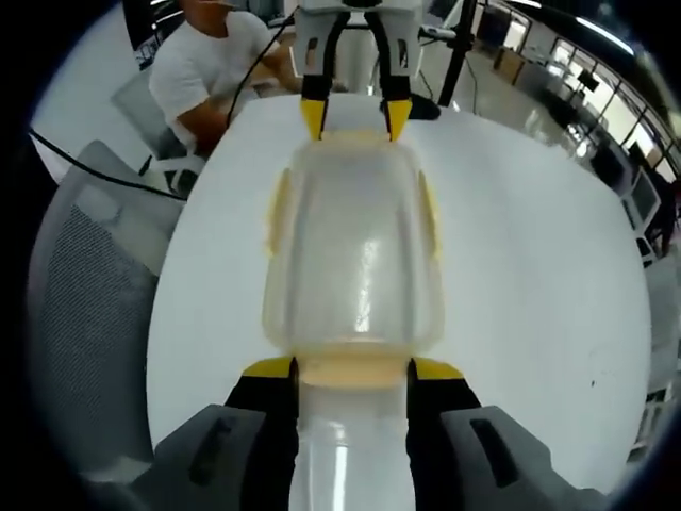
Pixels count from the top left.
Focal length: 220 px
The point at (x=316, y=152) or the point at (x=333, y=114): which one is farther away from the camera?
Looking at the point at (x=316, y=152) and the point at (x=333, y=114), the one further back is the point at (x=333, y=114).
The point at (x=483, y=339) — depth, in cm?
The point at (x=483, y=339) is at a depth of 17.4 cm.
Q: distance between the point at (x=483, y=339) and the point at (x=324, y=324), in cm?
The point at (x=324, y=324) lies at a distance from the point at (x=483, y=339) of about 14.6 cm.
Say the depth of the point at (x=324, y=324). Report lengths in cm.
Measured from the camera, the point at (x=324, y=324) is 16.7 cm away.
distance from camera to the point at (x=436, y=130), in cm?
The range from the camera to the point at (x=436, y=130) is 28.8 cm.
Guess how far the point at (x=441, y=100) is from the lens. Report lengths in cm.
Measured from the camera, the point at (x=441, y=100) is 50.5 cm away.
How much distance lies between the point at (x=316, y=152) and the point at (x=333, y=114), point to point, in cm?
The straight-line distance between the point at (x=316, y=152) and the point at (x=333, y=114) is 13.6 cm.
